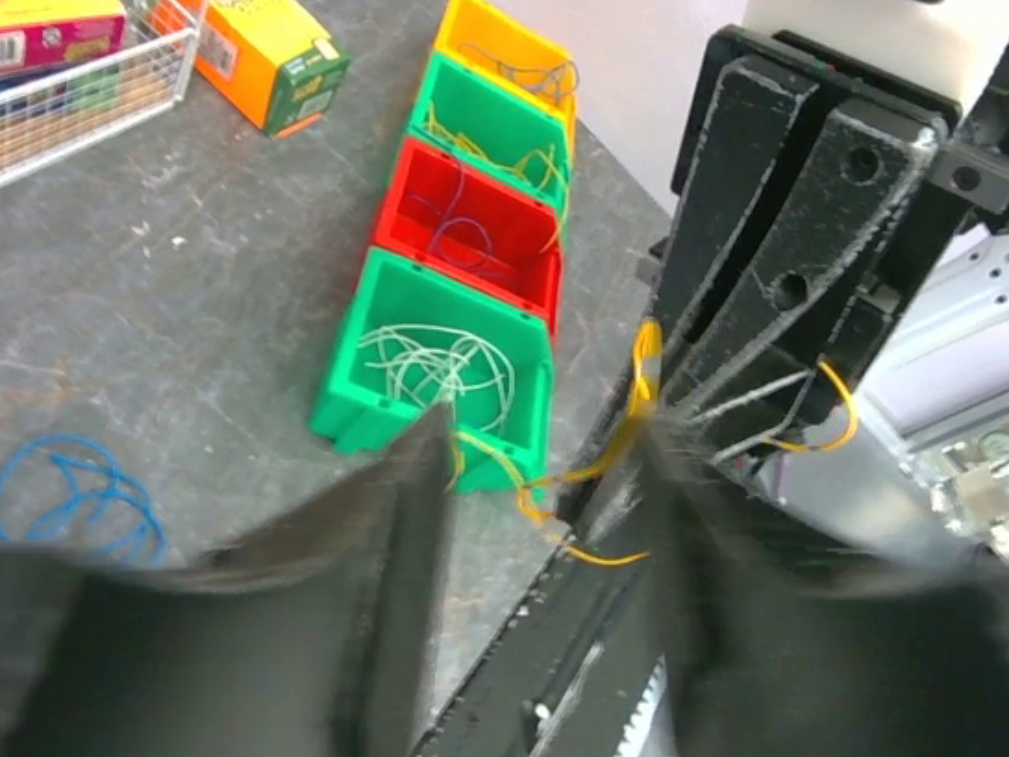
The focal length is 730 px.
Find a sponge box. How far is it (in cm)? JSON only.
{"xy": [273, 60], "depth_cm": 54.8}
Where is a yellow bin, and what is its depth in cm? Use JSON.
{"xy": [478, 36], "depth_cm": 74.8}
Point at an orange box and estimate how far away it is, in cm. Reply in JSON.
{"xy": [30, 4], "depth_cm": 40.1}
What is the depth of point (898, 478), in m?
0.85
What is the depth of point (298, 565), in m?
0.07
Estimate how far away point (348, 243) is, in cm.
58.8
